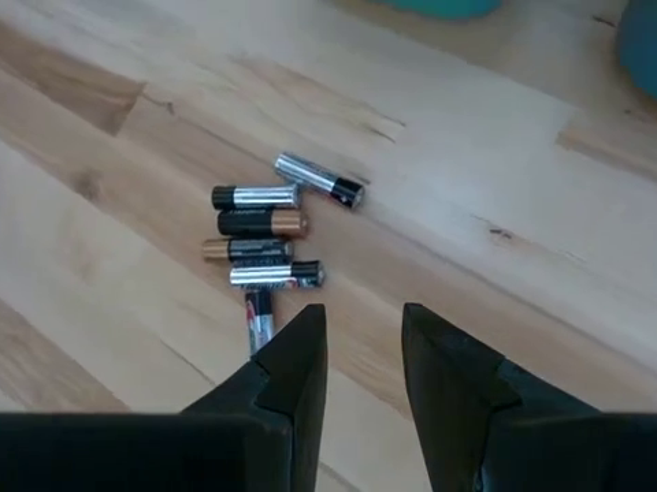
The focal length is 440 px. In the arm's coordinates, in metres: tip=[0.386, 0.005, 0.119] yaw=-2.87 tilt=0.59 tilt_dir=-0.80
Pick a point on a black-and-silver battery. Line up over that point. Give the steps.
Black-and-silver battery: pixel (300, 171)
Going straight down, the gripper lands at: (415, 323)
Gap right in the picture ≈ -0.057 m
Gap up in the picture ≈ 0.080 m
Picture right, in the arm's axes = (cos(yaw), sin(yaw)) = (cos(-2.87), sin(-2.87)) = (-0.963, -0.268)
Picture up, in the arm's axes = (-sin(yaw), cos(yaw)) = (0.268, -0.963)
Move = gap right * picture right + gap up * picture up = -0.057 * (-0.963, -0.268) + 0.080 * (0.268, -0.963) = (0.076, -0.062) m
New position = tip + move = (0.386, 0.005) + (0.076, -0.062) = (0.462, -0.057) m
Distance to move = sqrt(0.076^2 + (-0.062)^2) = 0.098 m
Lined up before the move (within 0.02 m)? 0.098 >= 0.02, so no
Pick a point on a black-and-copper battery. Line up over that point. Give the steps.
Black-and-copper battery: pixel (256, 223)
Going straight down, the gripper lands at: (415, 323)
Gap right in the picture ≈ -0.081 m
Gap up in the picture ≈ 0.053 m
Picture right, in the arm's axes = (cos(yaw), sin(yaw)) = (cos(-2.87), sin(-2.87)) = (-0.963, -0.268)
Picture up, in the arm's axes = (-sin(yaw), cos(yaw)) = (0.268, -0.963)
Move = gap right * picture right + gap up * picture up = -0.081 * (-0.963, -0.268) + 0.053 * (0.268, -0.963) = (0.092, -0.029) m
New position = tip + move = (0.386, 0.005) + (0.092, -0.029) = (0.478, -0.024) m
Distance to move = sqrt(0.092^2 + (-0.029)^2) = 0.096 m
Lined up before the move (within 0.02 m)? 0.096 >= 0.02, so no
